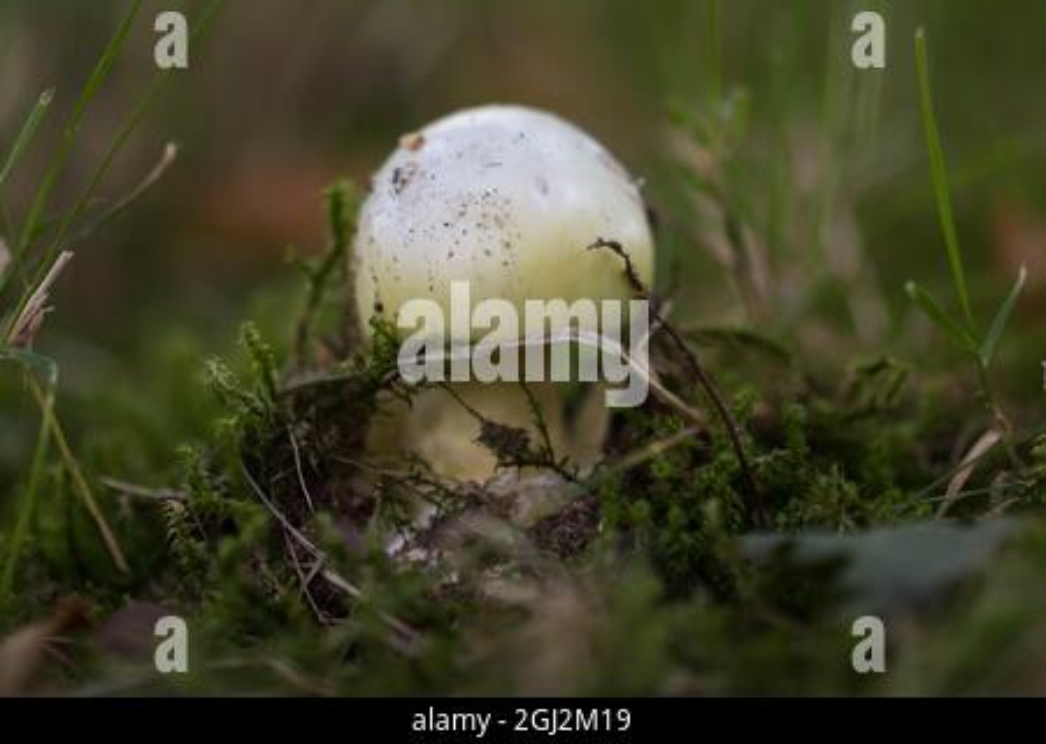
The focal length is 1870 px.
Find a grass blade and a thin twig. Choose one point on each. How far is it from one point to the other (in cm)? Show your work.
Grass blade: pixel (940, 180), depth ≈ 29.3 cm
Thin twig: pixel (700, 380), depth ≈ 29.1 cm
Difference across the image ≈ 4.9 cm
Depth difference = 29.3 − 29.1 = 0.2 cm
Straight-line distance = √(difference across the image² + depth difference²) = √(4.9² + 0.2²) = 4.9 cm
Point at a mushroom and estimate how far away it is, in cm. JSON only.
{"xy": [503, 249], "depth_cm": 30.3}
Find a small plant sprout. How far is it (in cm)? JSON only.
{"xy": [951, 242], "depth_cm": 29.5}
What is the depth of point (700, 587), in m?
0.276
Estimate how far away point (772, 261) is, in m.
0.394
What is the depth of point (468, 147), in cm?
31.3
